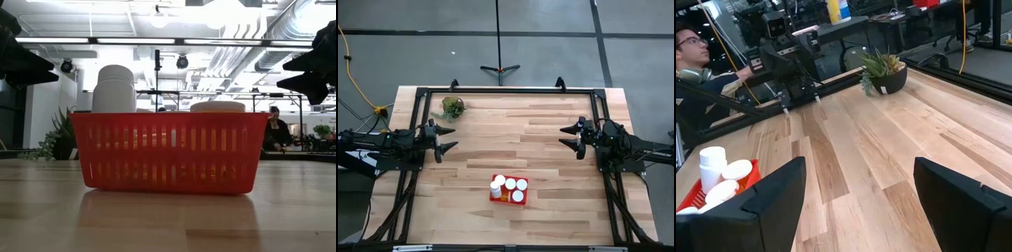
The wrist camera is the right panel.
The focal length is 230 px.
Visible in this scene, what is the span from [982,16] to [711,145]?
3.841 metres

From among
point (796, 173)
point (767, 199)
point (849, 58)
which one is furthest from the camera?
point (849, 58)

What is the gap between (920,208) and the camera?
0.281m

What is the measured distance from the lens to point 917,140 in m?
0.400

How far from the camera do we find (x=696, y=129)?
2.368 feet

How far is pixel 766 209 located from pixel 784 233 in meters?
0.020

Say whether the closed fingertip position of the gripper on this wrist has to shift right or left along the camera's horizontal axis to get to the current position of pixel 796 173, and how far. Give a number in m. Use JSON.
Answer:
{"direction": "left", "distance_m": 0.027}

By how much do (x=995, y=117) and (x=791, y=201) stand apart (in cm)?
41.6

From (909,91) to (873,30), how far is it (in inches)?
115.54

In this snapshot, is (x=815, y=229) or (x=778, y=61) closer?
(x=815, y=229)

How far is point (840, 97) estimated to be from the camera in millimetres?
702

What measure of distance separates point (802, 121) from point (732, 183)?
313mm

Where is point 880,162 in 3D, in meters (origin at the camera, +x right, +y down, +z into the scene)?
(0.061, 0.061, 0.378)

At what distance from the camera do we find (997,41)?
120.83 inches

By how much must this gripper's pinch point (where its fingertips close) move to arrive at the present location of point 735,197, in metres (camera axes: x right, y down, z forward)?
(-0.041, 0.002, -0.043)

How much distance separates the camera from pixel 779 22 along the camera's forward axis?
519 millimetres

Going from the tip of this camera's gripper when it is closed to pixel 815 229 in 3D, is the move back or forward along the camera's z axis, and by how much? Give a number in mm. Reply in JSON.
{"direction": "forward", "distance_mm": 191}

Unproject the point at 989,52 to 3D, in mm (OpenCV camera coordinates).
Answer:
(1915, -974, 3004)

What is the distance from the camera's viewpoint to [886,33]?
8.596ft

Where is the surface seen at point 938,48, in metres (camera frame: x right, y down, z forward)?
(1.530, -1.248, 3.677)

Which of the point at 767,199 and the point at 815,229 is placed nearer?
the point at 767,199

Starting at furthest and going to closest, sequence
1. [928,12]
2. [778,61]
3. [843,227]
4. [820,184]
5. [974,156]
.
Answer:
1. [928,12]
2. [778,61]
3. [820,184]
4. [974,156]
5. [843,227]

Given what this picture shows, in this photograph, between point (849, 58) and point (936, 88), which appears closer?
point (936, 88)

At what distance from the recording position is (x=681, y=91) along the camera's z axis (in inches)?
26.44

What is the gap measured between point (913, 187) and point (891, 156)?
3.10 inches

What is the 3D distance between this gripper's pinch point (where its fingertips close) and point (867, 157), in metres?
0.294

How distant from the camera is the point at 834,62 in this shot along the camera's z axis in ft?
11.528
